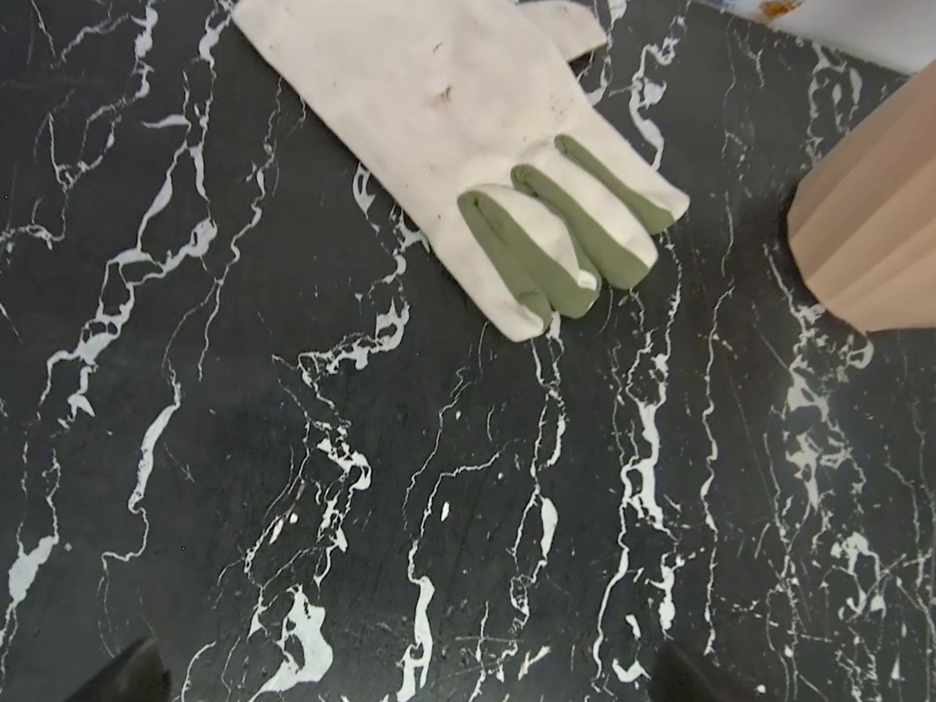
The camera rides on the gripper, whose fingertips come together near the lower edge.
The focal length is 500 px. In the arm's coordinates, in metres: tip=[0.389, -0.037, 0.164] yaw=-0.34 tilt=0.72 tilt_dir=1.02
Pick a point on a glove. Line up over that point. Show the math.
Glove: pixel (430, 72)
Going straight down, the gripper lands at: (364, 575)
Gap right in the picture ≈ 0.032 m
Gap up in the picture ≈ 0.260 m
Picture right, in the arm's axes = (cos(yaw), sin(yaw)) = (cos(-0.34), sin(-0.34)) = (0.943, -0.333)
Picture up, in the arm's axes = (-sin(yaw), cos(yaw)) = (0.333, 0.943)
Move = gap right * picture right + gap up * picture up = 0.032 * (0.943, -0.333) + 0.260 * (0.333, 0.943) = (0.117, 0.235) m
Target = tip + move = (0.389, -0.037) + (0.117, 0.235) = (0.506, 0.198) m
Distance to move = sqrt(0.117^2 + 0.235^2) = 0.263 m
Already lined up (within 0.02 m)? 0.263 >= 0.02, so no
